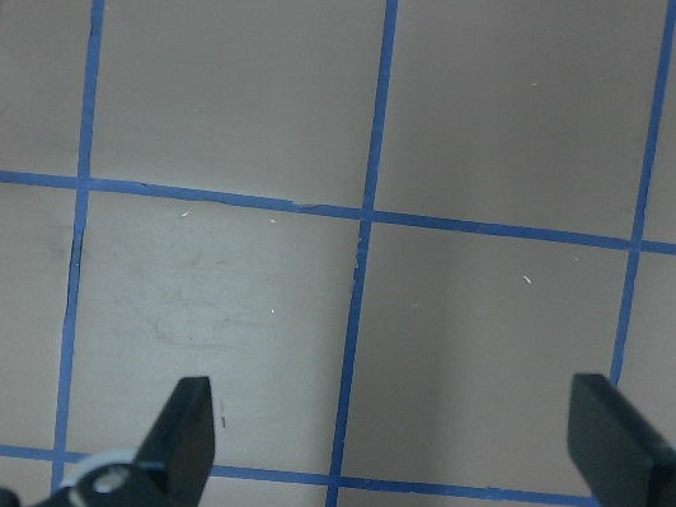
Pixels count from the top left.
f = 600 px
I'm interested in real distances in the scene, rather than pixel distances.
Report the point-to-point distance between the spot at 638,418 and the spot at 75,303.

0.483 metres.

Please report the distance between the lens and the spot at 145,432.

0.523 metres.

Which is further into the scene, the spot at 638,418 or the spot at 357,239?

The spot at 357,239.

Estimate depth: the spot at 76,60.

0.490 metres.

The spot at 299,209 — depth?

0.508 metres.

